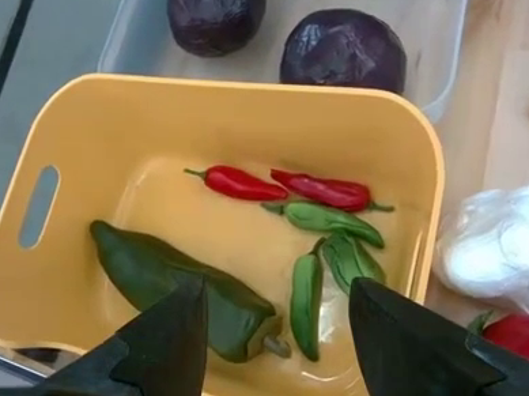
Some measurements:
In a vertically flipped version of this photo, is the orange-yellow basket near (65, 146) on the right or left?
left
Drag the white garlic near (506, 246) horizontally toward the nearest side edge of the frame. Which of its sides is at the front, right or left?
right
